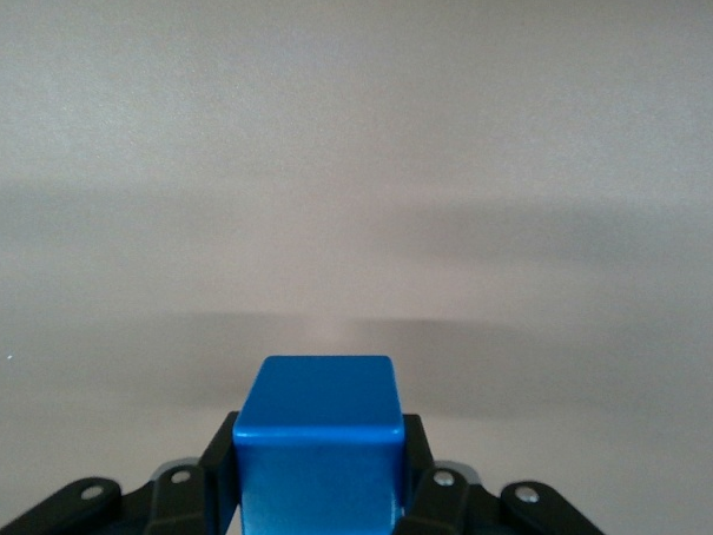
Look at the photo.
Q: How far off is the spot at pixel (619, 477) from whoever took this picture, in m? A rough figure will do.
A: 0.29 metres
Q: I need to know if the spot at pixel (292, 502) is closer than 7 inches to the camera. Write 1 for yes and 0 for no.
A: 1
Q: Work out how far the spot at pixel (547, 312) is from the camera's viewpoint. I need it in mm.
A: 261 millimetres
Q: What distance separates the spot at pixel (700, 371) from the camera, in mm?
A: 269 millimetres
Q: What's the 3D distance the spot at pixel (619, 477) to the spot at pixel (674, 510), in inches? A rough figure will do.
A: 2 inches
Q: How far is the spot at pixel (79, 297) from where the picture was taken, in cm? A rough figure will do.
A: 26 centimetres
